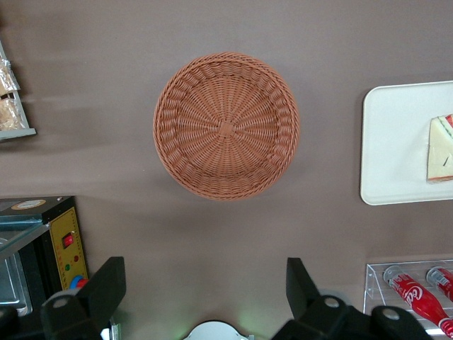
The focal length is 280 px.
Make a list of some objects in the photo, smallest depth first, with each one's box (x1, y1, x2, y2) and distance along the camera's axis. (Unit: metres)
1. black yellow toaster oven: [0, 196, 88, 315]; 0.534 m
2. plastic wrapped bread: [0, 98, 25, 131]; 0.574 m
3. white rectangular tray: [0, 42, 36, 141]; 0.584 m
4. brown wicker basket: [154, 52, 299, 200]; 0.588 m
5. white rectangular tray: [361, 81, 453, 205]; 0.596 m
6. red cola bottle: [384, 266, 453, 339]; 0.601 m
7. clear plastic bin: [363, 260, 453, 340]; 0.699 m

